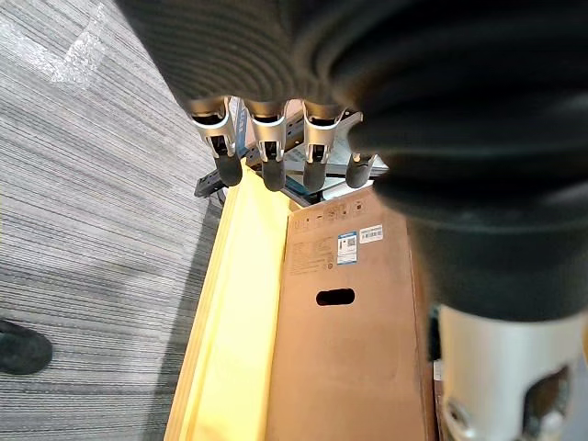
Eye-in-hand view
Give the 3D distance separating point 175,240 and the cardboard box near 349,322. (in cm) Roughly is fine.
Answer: Approximately 43 cm.
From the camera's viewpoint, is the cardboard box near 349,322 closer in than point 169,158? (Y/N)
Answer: Y.
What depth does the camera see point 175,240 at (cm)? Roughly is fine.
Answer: Approximately 64 cm.
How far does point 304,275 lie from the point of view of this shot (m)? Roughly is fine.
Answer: Approximately 0.56 m.
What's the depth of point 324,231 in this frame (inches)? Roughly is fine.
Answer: Approximately 23 in.
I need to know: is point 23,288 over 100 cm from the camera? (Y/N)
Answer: N.
